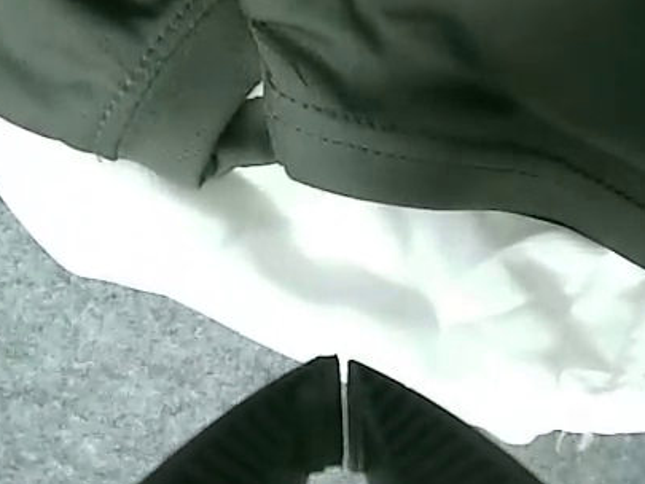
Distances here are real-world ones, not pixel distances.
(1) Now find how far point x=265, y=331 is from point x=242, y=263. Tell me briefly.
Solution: Point x=242, y=263 and point x=265, y=331 are 16 mm apart.
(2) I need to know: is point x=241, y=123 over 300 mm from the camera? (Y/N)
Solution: N
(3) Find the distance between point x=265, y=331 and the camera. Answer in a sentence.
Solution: Seen from the camera, point x=265, y=331 lies at a depth of 161 mm.
